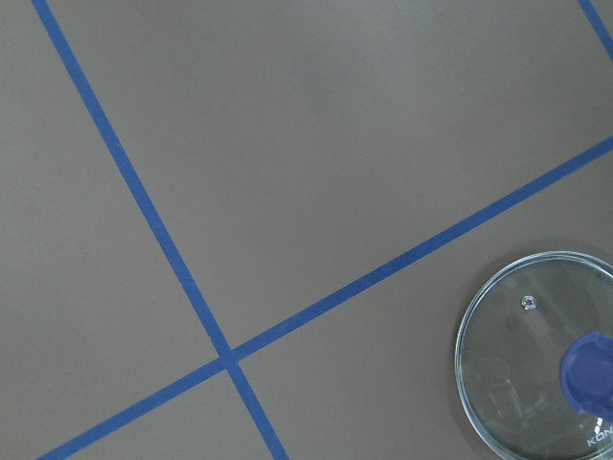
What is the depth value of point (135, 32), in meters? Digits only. 0.353
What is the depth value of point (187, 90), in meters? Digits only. 0.352
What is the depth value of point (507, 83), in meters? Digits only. 0.371
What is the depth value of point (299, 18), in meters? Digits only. 0.362
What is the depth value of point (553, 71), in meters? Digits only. 0.374
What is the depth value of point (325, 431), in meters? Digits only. 0.343
